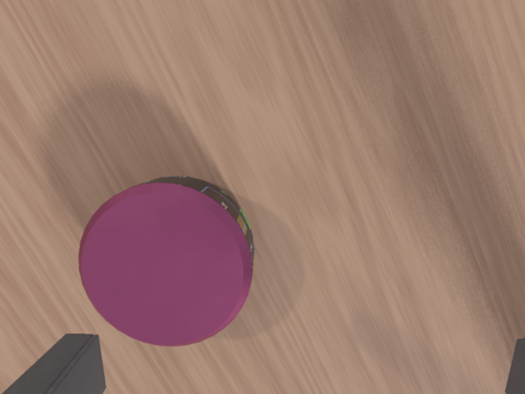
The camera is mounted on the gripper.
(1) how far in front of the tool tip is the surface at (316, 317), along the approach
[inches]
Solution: About 3.9 in along the axis.
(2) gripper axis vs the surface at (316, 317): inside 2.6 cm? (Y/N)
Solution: N
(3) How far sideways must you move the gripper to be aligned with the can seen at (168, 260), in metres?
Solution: I'd say 0.056 m left.
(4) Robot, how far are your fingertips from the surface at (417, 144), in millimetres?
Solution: Looks like 135 mm.
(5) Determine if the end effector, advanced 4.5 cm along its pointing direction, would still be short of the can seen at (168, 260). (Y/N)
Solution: Y
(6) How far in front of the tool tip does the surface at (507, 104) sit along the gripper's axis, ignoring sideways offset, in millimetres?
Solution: 105 mm.
